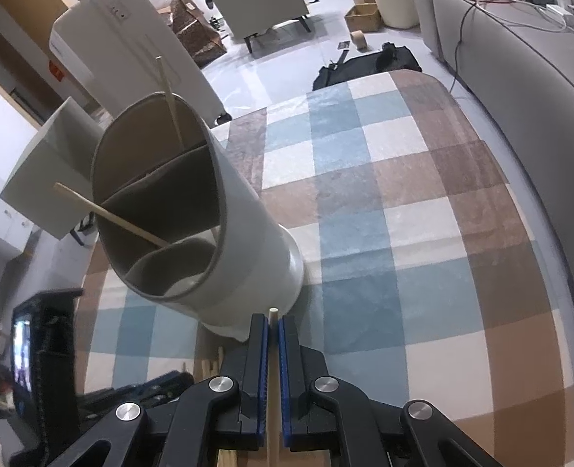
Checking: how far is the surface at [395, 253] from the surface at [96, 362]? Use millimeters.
375 mm
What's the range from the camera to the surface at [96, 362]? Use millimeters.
309 mm
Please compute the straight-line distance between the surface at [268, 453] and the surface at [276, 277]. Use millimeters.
139 mm
